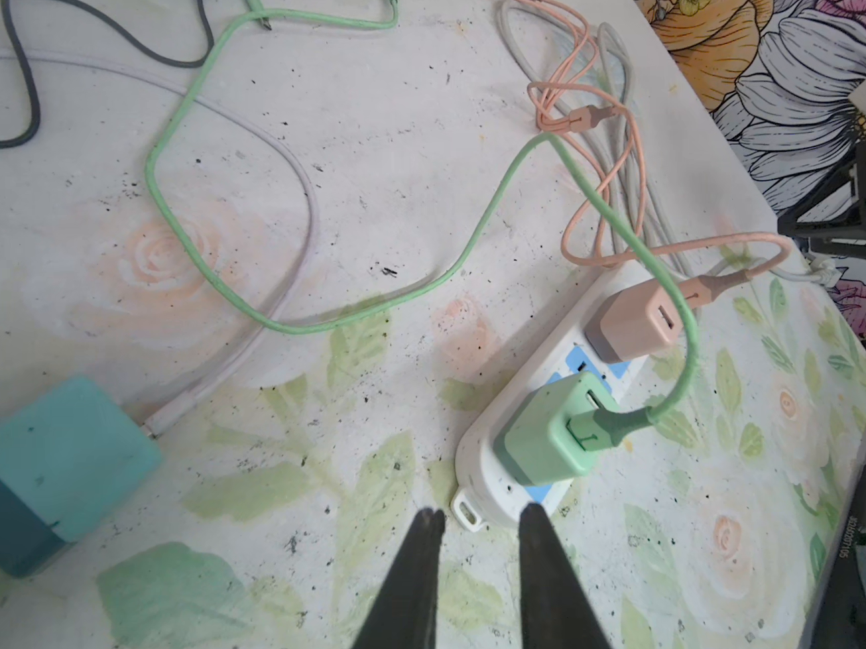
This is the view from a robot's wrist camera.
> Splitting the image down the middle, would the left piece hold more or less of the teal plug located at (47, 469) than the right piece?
more
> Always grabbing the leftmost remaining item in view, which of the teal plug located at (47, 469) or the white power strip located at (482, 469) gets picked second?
the white power strip
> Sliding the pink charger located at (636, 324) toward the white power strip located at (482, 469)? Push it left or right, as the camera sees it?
left
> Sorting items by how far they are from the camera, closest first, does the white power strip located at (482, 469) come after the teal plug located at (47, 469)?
yes
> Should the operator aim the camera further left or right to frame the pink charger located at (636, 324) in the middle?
right
